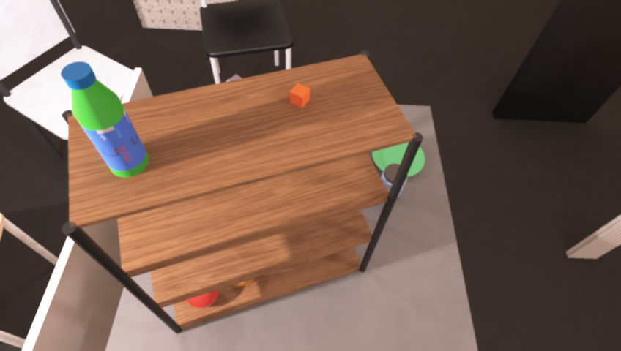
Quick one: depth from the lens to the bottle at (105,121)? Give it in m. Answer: Relative to the camera, the bottle at (105,121) sits at a depth of 0.448 m.
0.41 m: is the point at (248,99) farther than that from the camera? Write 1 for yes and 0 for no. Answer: 1
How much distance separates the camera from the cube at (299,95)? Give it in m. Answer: The cube at (299,95) lies at roughly 0.604 m from the camera.
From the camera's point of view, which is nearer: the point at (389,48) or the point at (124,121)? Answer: The nearer to the camera, of the point at (389,48) and the point at (124,121), is the point at (124,121).
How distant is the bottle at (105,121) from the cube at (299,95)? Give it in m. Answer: The distance of the cube at (299,95) from the bottle at (105,121) is about 0.274 m.
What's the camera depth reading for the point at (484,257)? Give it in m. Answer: The scene depth at the point at (484,257) is 1.865 m.
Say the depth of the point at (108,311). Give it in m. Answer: The camera is separated from the point at (108,311) by 1.163 m.
